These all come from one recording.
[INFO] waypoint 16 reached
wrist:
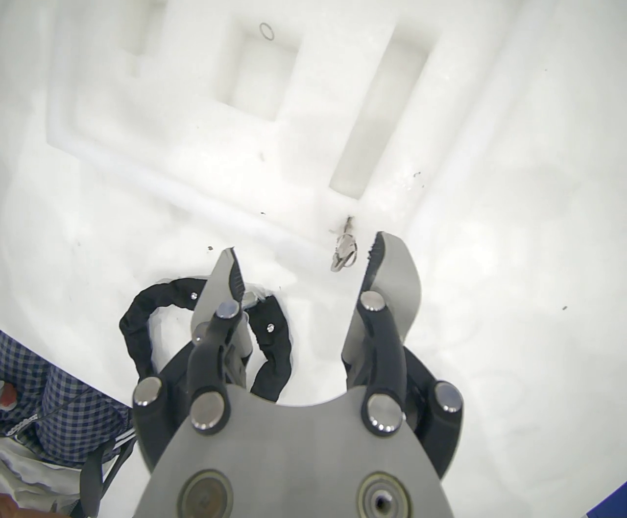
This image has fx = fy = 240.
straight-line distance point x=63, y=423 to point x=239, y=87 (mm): 758
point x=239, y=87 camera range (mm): 151
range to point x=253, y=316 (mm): 219
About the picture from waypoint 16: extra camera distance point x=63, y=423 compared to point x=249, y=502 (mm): 416
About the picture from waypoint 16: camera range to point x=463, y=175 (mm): 145
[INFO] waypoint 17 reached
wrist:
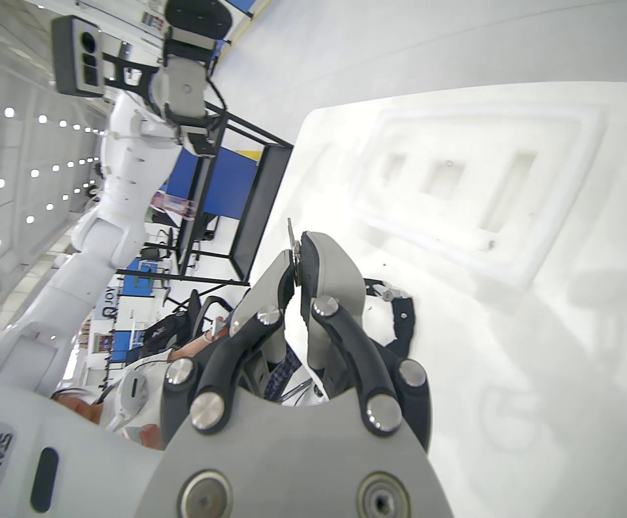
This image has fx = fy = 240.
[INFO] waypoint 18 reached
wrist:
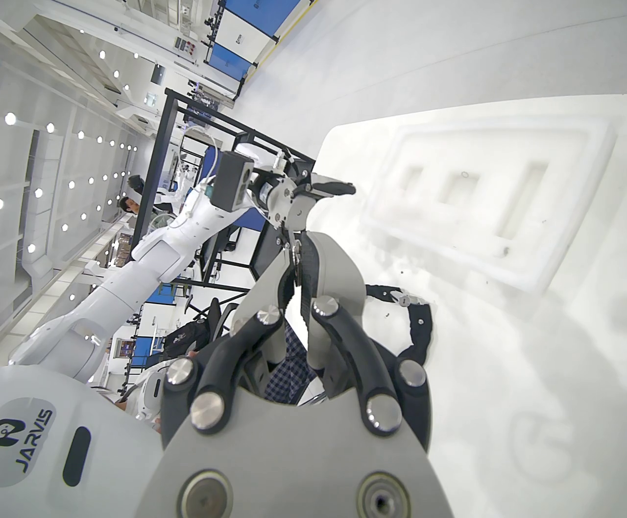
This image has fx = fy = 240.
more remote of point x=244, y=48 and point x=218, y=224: point x=244, y=48
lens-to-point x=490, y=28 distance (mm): 962
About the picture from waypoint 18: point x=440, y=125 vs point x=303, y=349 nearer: point x=440, y=125
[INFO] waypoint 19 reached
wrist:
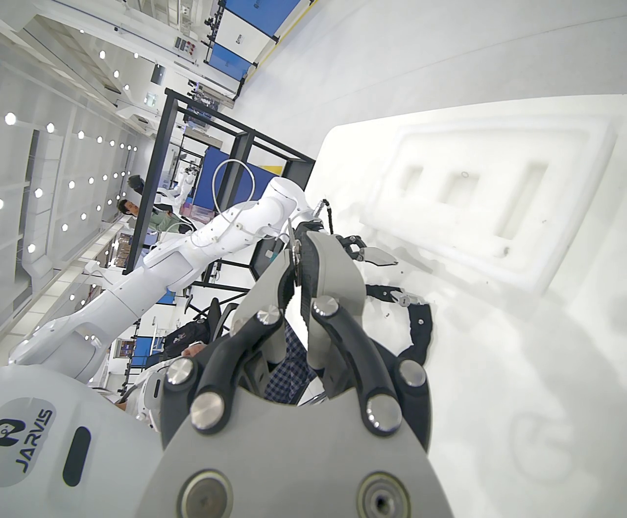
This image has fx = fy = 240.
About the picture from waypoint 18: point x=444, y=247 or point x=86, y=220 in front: point x=444, y=247
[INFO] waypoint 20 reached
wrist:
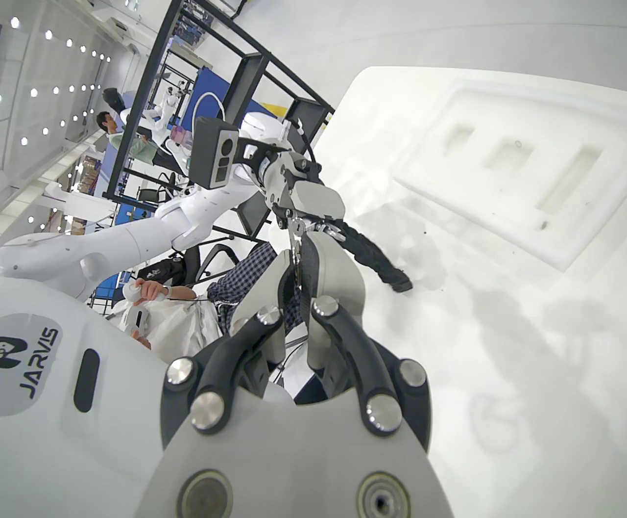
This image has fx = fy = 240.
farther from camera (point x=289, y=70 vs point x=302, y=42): point x=302, y=42
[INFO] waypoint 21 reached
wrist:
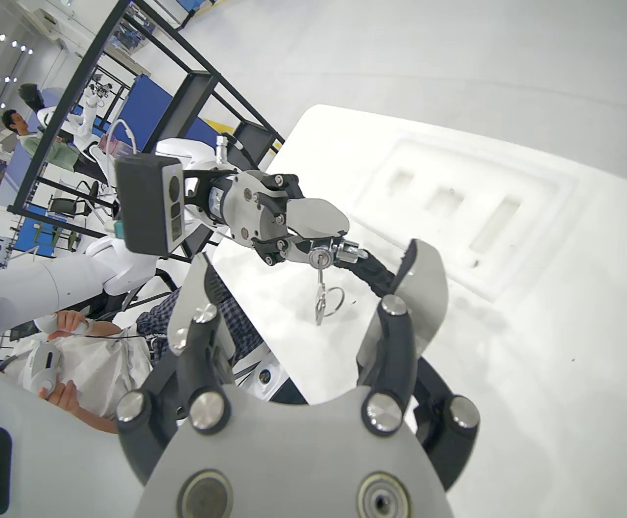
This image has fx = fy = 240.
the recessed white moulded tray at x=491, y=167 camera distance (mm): 367
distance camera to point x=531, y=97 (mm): 893
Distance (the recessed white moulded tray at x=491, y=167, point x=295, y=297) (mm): 453
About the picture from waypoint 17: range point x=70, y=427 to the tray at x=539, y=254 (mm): 593
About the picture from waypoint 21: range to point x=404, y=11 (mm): 1425
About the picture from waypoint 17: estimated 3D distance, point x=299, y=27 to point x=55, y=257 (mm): 6570
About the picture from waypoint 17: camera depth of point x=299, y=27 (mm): 2256
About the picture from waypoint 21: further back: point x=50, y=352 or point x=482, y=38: point x=482, y=38
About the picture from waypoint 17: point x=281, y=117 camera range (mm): 2199
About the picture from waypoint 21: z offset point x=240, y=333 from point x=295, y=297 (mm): 196
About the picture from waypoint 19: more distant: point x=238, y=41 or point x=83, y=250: point x=83, y=250
